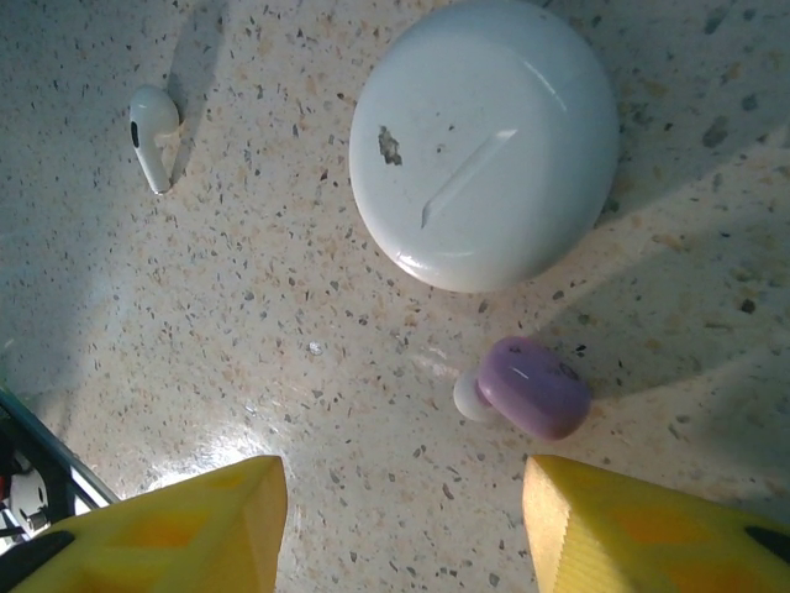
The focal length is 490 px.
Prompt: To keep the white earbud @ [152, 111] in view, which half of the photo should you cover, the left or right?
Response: Right

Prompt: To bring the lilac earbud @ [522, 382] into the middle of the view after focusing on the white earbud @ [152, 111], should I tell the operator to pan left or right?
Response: Right

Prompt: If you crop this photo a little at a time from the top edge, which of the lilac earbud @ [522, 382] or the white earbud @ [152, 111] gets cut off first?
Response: The white earbud

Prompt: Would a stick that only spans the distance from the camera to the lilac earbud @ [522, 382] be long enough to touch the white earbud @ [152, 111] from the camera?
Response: No

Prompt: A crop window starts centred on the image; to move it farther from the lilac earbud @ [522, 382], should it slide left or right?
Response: Left

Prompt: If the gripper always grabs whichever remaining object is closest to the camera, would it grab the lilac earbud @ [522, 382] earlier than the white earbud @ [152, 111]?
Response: Yes

